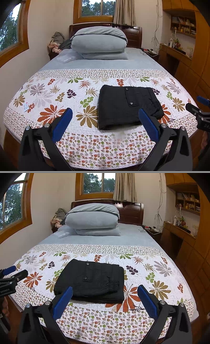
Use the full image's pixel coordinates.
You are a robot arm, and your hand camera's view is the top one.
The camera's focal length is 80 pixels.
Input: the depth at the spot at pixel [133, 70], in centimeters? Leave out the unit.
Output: 79.1
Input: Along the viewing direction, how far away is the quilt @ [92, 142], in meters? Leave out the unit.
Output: 0.270
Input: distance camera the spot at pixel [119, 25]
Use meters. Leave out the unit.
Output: 1.543
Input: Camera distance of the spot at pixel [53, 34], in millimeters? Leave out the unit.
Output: 1477
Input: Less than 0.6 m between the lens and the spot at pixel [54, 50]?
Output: no
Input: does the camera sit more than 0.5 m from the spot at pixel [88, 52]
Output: yes
